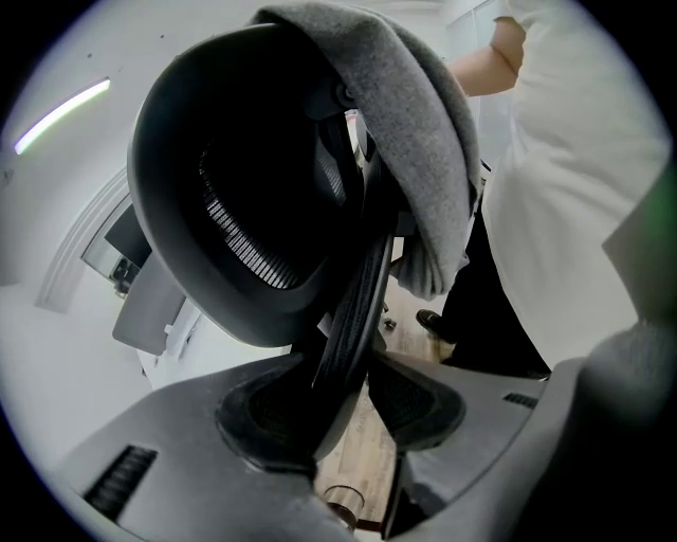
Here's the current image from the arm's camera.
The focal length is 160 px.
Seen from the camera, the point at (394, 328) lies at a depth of 115 centimeters.
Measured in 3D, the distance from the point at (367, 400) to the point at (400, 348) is 42 centimeters.
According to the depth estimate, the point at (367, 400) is 88 centimeters from the camera.
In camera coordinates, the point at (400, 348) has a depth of 104 centimeters.
